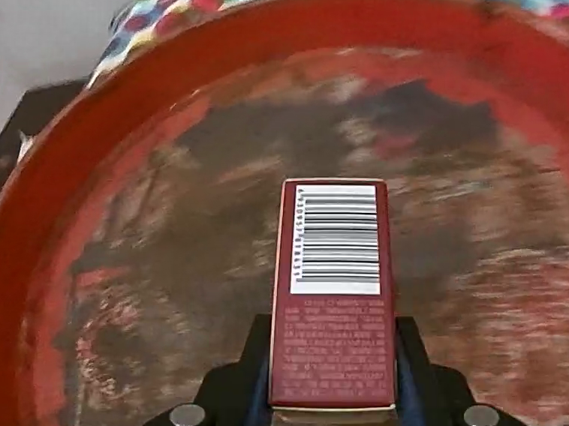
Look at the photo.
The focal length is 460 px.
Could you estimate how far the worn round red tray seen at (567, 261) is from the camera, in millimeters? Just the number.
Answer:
166
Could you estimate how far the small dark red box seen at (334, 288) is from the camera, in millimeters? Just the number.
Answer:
109
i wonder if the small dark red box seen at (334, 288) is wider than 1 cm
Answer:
yep
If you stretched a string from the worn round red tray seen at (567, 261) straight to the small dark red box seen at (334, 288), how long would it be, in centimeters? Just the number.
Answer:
11.0
